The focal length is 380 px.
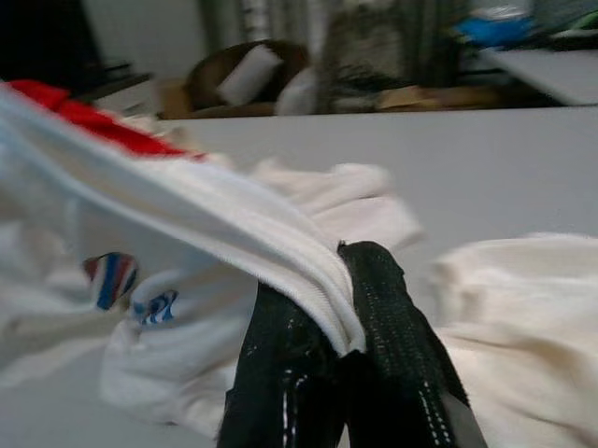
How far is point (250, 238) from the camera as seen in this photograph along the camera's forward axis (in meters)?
0.072

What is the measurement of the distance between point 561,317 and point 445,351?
0.233 metres

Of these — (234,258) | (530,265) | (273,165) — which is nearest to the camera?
(234,258)

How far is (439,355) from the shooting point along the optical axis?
59 millimetres

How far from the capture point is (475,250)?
316 mm

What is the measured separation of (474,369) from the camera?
0.217 m

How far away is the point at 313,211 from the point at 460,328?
180mm

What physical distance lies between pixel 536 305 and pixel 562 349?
0.050m

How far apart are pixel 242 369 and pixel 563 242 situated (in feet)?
1.131

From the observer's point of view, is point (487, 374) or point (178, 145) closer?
point (487, 374)

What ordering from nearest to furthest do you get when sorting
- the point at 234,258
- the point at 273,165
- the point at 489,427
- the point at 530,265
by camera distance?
the point at 234,258 → the point at 489,427 → the point at 530,265 → the point at 273,165

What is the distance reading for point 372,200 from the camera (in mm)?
422

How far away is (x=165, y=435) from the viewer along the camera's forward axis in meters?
0.203

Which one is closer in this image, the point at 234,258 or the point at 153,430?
the point at 234,258

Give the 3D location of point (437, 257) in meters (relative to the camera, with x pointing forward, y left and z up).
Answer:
(0.344, -0.128, -0.032)

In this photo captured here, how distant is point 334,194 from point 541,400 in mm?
254

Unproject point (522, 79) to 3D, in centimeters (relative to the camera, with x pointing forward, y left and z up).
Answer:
(94.3, -57.0, 36.3)

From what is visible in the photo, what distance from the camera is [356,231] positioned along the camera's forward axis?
0.372 metres

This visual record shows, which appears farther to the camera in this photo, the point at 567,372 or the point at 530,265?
the point at 530,265

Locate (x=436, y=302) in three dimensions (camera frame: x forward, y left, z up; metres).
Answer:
(0.295, -0.109, -0.064)

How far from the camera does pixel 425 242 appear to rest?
14.41 inches

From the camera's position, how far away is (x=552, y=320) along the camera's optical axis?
238 mm

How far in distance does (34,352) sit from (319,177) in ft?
1.129
